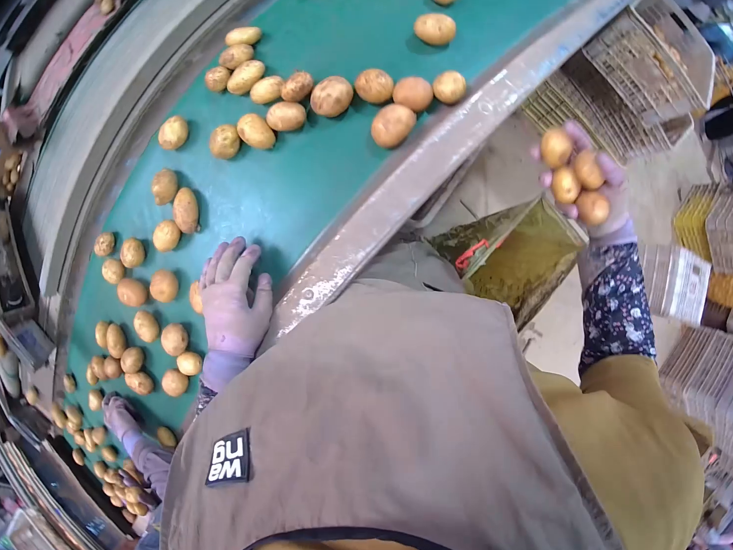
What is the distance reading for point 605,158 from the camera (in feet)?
0.74

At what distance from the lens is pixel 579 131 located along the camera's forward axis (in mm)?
252

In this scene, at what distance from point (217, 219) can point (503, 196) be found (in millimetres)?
1199

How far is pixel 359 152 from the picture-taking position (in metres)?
0.38

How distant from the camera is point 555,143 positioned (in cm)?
26.4

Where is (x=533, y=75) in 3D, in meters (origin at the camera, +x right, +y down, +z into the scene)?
(0.212, -0.266, 0.294)

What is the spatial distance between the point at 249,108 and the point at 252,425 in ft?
1.34

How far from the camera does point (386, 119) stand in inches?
12.97

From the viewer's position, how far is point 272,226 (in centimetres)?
39.7

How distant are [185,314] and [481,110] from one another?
0.50 meters

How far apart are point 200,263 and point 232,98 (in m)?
0.25

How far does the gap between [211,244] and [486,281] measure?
0.81 m

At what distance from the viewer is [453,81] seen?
0.32 meters

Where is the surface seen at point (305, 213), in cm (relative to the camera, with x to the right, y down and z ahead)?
(-7.9, -8.0, 39.0)

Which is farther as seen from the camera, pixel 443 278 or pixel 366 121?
pixel 443 278

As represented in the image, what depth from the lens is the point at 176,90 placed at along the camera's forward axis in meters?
0.36

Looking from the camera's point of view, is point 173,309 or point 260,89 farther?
point 173,309

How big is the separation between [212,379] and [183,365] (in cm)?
14.2

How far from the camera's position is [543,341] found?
1194mm

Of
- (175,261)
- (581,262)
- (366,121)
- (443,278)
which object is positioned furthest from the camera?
(443,278)

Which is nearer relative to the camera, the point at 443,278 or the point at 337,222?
the point at 337,222

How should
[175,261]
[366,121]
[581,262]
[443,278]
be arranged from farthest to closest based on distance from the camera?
1. [443,278]
2. [175,261]
3. [366,121]
4. [581,262]

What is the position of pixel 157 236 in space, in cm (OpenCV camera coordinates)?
(-30.5, -5.8, 36.7)
